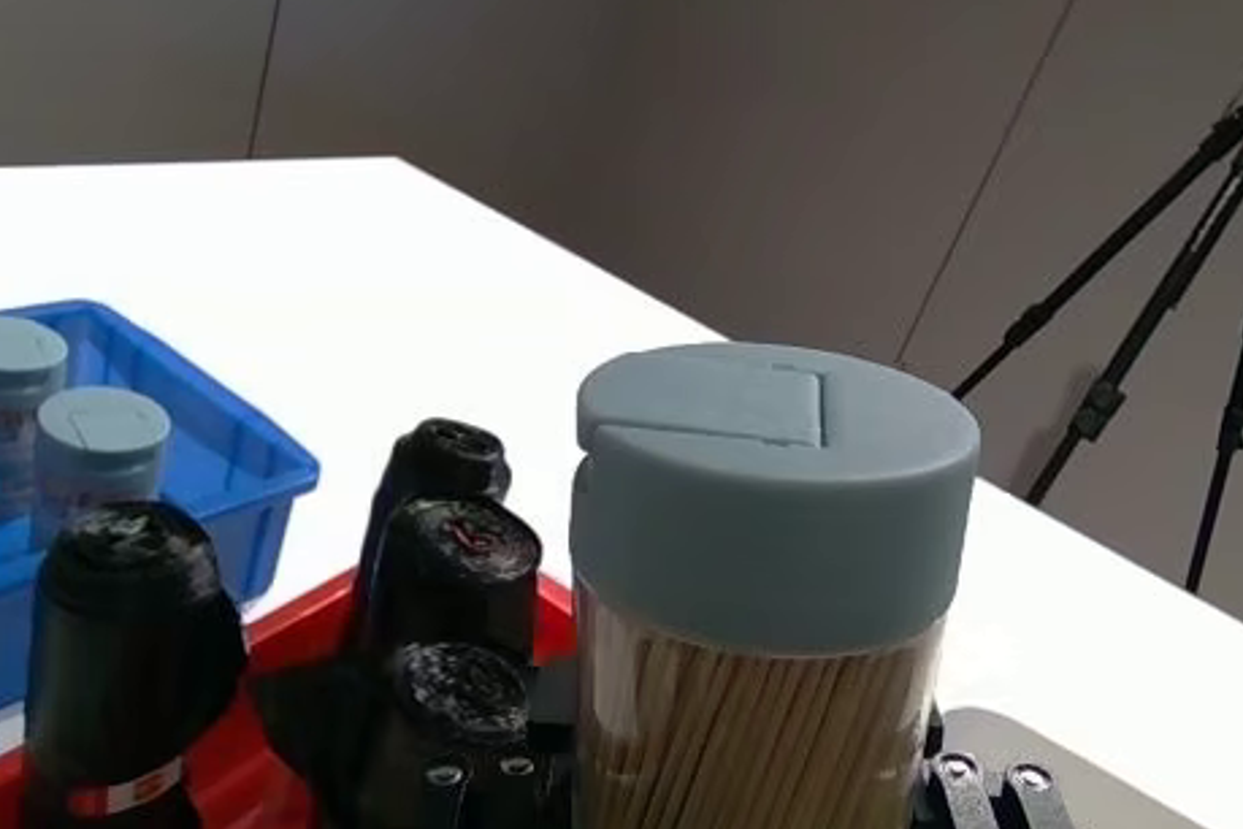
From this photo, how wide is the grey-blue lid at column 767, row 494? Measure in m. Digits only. 0.050
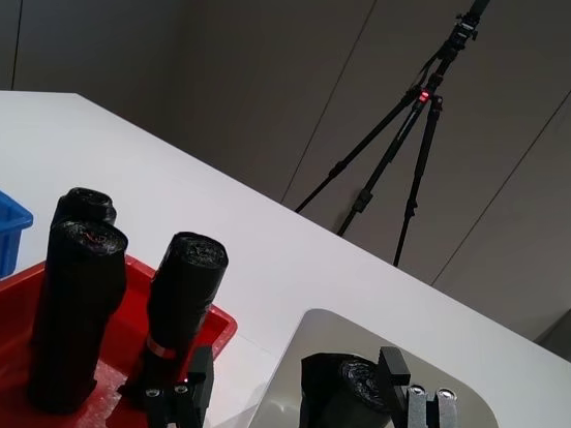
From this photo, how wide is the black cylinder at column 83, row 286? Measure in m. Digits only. 0.048
